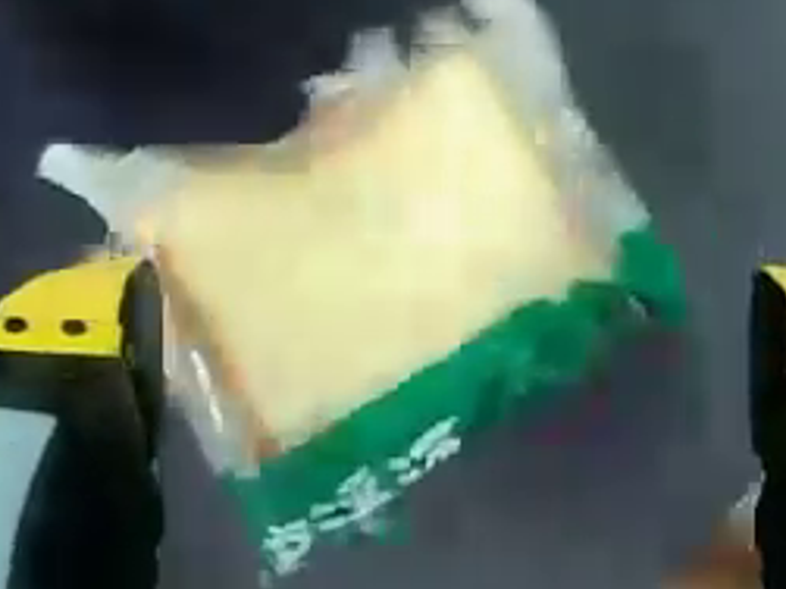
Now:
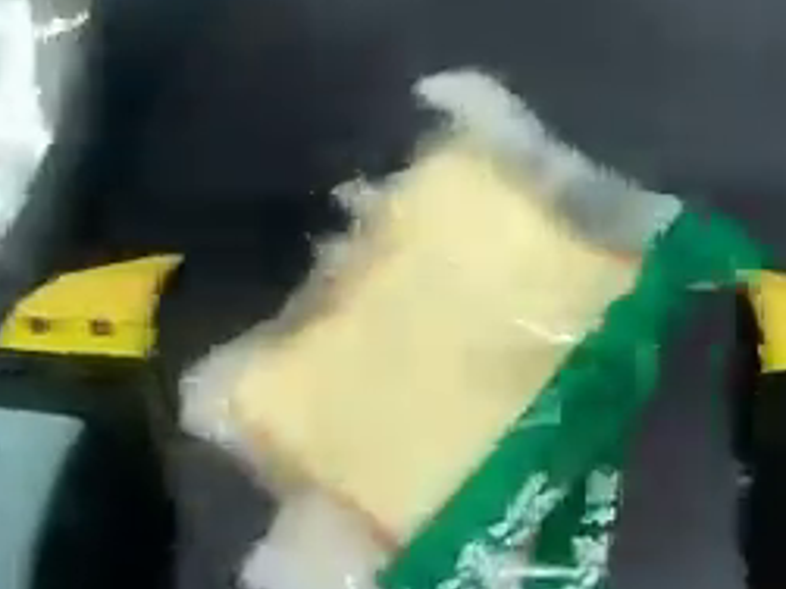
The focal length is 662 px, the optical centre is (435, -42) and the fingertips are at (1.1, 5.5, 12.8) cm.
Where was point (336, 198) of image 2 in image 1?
[353, 48]
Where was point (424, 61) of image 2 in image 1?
out of view
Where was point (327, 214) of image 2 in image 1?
[337, 61]
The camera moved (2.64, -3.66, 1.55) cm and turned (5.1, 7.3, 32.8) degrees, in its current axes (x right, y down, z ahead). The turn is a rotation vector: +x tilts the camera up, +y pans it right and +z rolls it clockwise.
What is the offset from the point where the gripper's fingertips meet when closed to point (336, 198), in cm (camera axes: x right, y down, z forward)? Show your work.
In image 1: (353, 48)
Lens distortion: too large to triangulate
Depth by eye ≈ 30.1 cm
Right of the camera ≈ -4.8 cm
Down from the camera ≈ 11.5 cm
Offset = (right, down, depth) - fingertips = (-4.8, 11.5, 30.1) - (1.1, 5.5, 12.8) = (-5.9, 6.0, 17.3) cm
Between the fingers? no
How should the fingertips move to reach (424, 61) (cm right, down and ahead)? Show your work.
In image 1: out of view, so can't triangulate
Depth by eye ≈ 34.9 cm
Right of the camera = (x - centre x) × depth / focal length = (424 - 435) × 34.9 / 662 = -0.6 cm
Down from the camera = (y - centre y) × depth / focal length = (61 - (-42)) × 34.9 / 662 = 5.4 cm
Offset = (right, down, depth) - fingertips = (-0.6, 5.4, 34.9) - (1.1, 5.5, 12.8) = (-1.7, -0.1, 22.1) cm
Between the fingers? no
